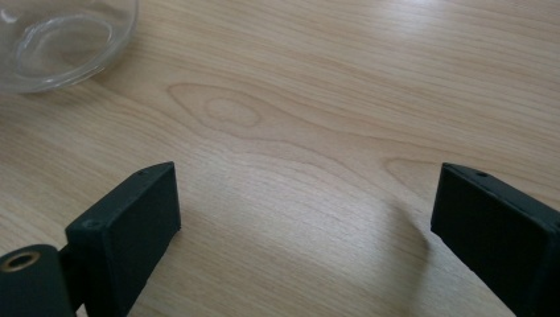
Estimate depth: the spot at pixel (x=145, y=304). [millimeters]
roughly 89 mm
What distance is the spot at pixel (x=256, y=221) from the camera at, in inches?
roughly 4.0 in
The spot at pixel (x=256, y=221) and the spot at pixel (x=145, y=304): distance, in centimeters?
roughly 4.3 cm
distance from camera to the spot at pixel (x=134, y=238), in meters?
roughly 0.063 m
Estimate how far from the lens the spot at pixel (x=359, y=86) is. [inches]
roughly 5.2 in
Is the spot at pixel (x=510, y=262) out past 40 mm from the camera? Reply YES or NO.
YES
